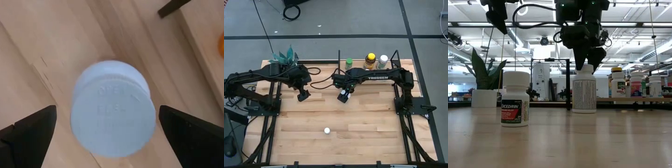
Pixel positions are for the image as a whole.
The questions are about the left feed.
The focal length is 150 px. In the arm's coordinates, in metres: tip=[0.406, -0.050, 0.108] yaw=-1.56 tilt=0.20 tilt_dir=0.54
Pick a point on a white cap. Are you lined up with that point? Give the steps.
White cap: at (113, 108)
Spot straight below the gripper: (110, 110)
Gap right in the image ≈ 0.001 m
Gap up in the image ≈ 0.010 m
Image right, in the arm's axes = (cos(yaw), sin(yaw)) = (cos(-1.56), sin(-1.56)) = (0.011, -1.000)
Image up, in the arm's axes = (-sin(yaw), cos(yaw)) = (1.000, 0.011)
Move = gap right × image right + gap up × image up = 0.001 × (0.011, -1.000) + 0.010 × (1.000, 0.011) = (0.010, -0.001) m
Target = tip + move = (0.406, -0.050) + (0.010, -0.001) = (0.416, -0.051) m
Length of the move = √(0.010² + (-0.001)²) = 0.010 m
Lined up (within 0.02 m)? 0.010 < 0.02, so yes
